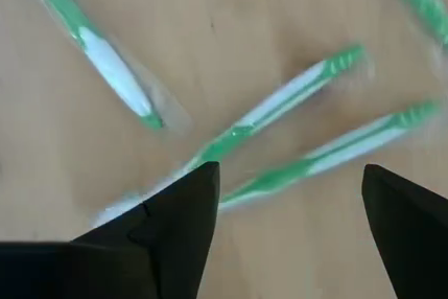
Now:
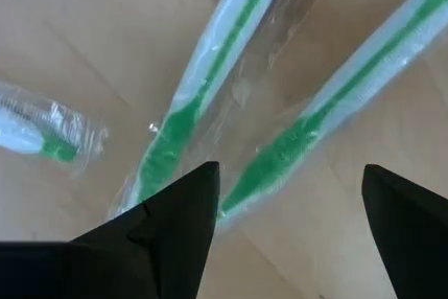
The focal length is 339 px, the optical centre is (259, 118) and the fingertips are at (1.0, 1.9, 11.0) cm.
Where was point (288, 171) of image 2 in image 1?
[283, 185]
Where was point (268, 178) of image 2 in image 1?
[266, 186]
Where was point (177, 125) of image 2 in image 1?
[238, 132]
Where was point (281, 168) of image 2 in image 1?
[279, 182]
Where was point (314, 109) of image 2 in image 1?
[314, 155]
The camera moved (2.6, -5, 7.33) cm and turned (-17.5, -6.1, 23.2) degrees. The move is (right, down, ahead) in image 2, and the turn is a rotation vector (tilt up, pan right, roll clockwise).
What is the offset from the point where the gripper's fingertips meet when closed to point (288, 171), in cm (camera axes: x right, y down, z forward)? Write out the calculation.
Same point in image 1: (283, 185)
Lens distortion: small
Corrected for the turn = (283, 185) rotated by (17.5, 6.1, -23.2) degrees = (323, 61)
Parallax in y = 61 − 171 = -110 px
Pixels from centre = 61 − 118 = -57 px
Depth = (focal length × move down − pixels from centre × move ahead) / parallax = (339 × (-5) − (-57) × 7.33) / (-110) = (-1695 − (-417.81)) / (-110) = -1277.19 / (-110) = 11.6 cm
Right of the camera = (x − centre x) × depth / focal length = (288 − 259) × 11.6 / 339 = 1.0 cm
Down from the camera = (y − centre y) × depth / focal length = (171 − 118) × 11.6 / 339 = 1.8 cm
From the fingertips = (right, down, depth) − fingertips = (1.0, 1.8, 11.6) − (1.0, 1.9, 11.0) = (0.0, -0.1, 0.6) cm
Would closing now pinch that exact spot? maybe
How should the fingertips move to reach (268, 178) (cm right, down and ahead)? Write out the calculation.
Same point in image 1: (266, 186)
Lens distortion: small
Corrected for the turn = (266, 186) rotated by (17.5, 6.1, -23.2) degrees = (307, 69)
Parallax in y = 69 − 178 = -109 px
Pixels from centre = 69 − 118 = -49 px
Depth = (focal length × move down − pixels from centre × move ahead) / parallax = (339 × (-5) − (-49) × 7.33) / (-109) = (-1695 − (-359.17)) / (-109) = -1335.83 / (-109) = 12.3 cm
Right of the camera = (x − centre x) × depth / focal length = (268 − 259) × 12.3 / 339 = 0.3 cm
Down from the camera = (y − centre y) × depth / focal length = (178 − 118) × 12.3 / 339 = 2.2 cm
From the fingertips = (right, down, depth) − fingertips = (0.3, 2.2, 12.3) − (1.0, 1.9, 11.0) = (-0.7, 0.3, 1.3) cm
Would closing now pinch that exact spot? maybe
